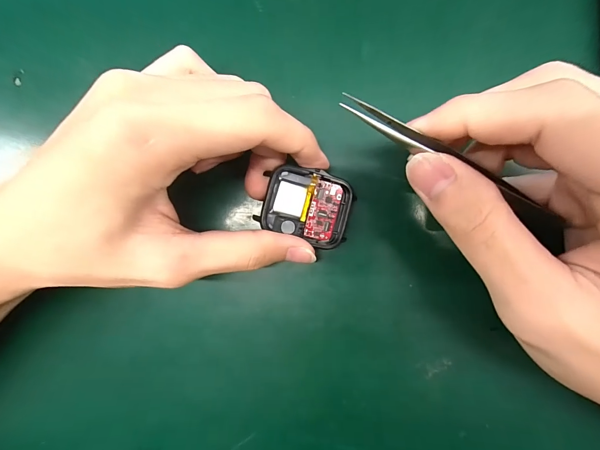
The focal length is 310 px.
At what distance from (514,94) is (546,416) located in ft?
0.509

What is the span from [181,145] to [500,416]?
0.192 metres

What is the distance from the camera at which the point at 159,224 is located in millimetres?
128

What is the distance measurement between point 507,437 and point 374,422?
0.064 m

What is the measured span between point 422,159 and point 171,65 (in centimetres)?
12.3

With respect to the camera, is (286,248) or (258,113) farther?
(286,248)

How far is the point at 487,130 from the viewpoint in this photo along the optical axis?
100 mm

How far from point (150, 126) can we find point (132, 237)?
48mm

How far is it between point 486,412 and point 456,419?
0.049ft

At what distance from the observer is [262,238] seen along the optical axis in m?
0.143

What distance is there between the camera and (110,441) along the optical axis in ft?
0.581

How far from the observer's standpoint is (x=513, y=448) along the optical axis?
152mm

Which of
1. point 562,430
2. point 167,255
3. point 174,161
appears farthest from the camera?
point 562,430

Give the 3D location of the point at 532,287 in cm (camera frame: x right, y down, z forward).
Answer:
(7.4, 2.0, 9.8)

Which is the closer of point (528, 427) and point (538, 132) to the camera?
point (538, 132)

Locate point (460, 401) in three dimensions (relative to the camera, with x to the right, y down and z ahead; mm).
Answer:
(82, 90, 158)

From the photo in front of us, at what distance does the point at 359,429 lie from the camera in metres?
0.162

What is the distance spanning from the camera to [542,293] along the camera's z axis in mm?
97

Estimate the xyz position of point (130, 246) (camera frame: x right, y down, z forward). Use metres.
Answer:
(-0.068, 0.009, 0.124)

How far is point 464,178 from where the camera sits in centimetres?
11.0

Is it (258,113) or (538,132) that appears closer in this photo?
(538,132)

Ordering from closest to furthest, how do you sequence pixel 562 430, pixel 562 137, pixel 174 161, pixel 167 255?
pixel 562 137 < pixel 174 161 < pixel 167 255 < pixel 562 430

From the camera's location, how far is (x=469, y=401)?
0.157 m
